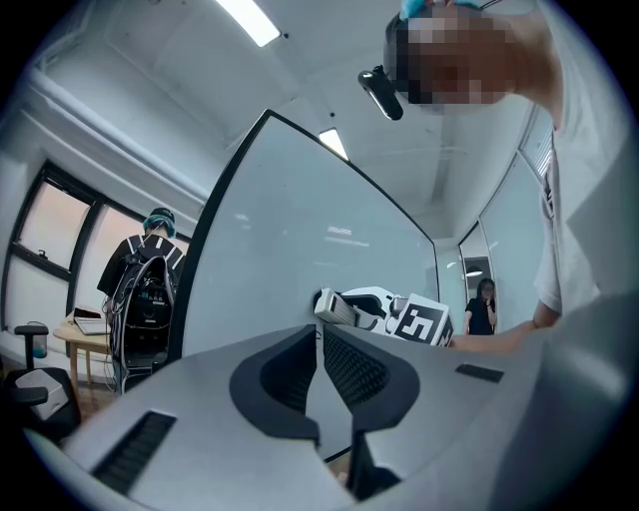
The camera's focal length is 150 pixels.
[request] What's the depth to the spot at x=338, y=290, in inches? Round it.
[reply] 13 in
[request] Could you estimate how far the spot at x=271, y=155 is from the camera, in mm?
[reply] 286 mm
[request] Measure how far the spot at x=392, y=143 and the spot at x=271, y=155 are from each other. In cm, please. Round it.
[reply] 227 cm
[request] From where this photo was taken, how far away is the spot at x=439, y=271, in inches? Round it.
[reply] 87 in
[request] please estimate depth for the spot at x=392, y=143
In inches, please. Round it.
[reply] 67 in
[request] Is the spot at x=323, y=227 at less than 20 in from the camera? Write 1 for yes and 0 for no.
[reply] 1
